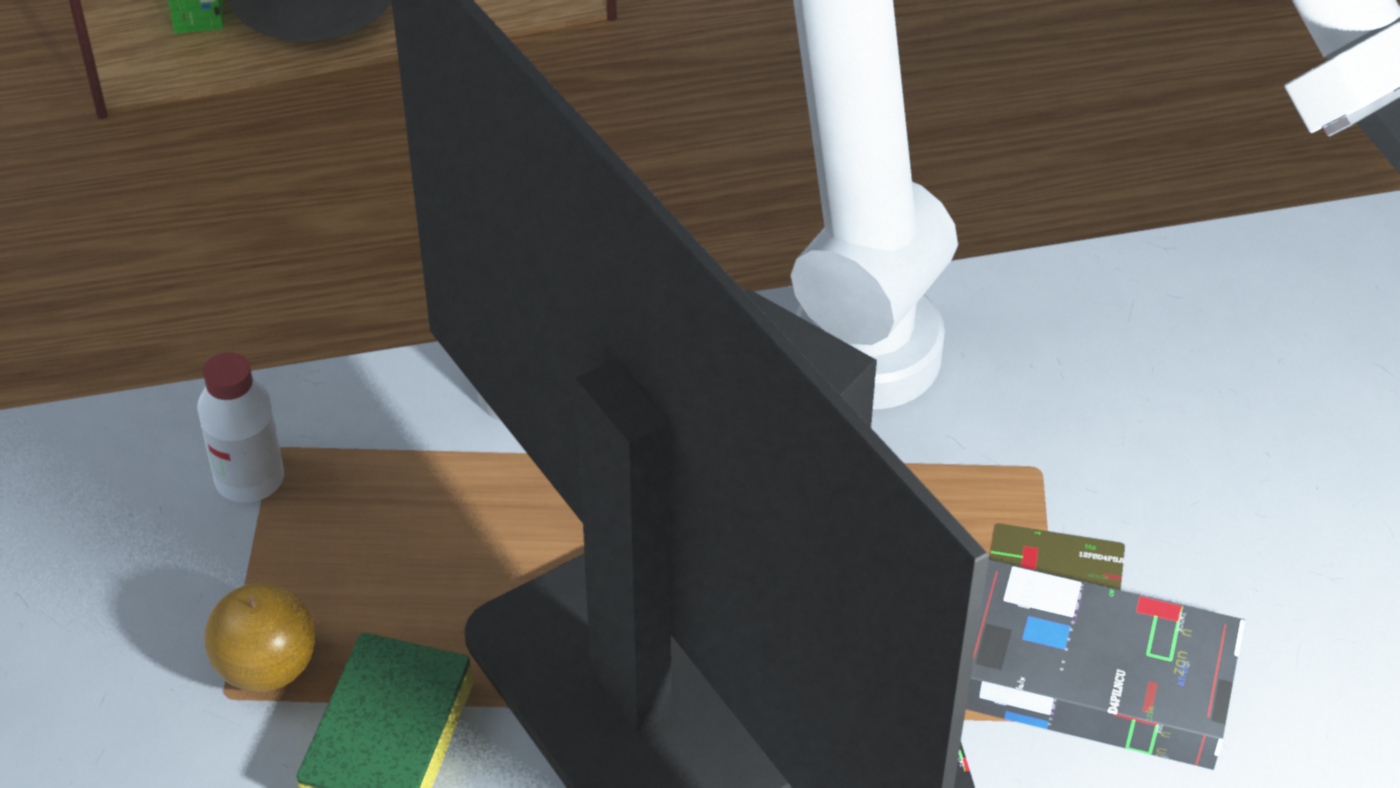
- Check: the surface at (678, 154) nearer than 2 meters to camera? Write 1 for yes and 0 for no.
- 0
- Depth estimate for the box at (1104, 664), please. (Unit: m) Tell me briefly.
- Around 1.45 meters.
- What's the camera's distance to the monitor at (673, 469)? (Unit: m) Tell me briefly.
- 1.29 meters or so.
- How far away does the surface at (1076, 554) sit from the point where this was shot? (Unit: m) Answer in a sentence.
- The surface at (1076, 554) sits about 1.55 meters away.
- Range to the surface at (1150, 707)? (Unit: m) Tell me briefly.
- Somewhere near 1.43 meters.
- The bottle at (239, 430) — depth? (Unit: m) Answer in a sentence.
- The bottle at (239, 430) sits about 1.53 meters away.
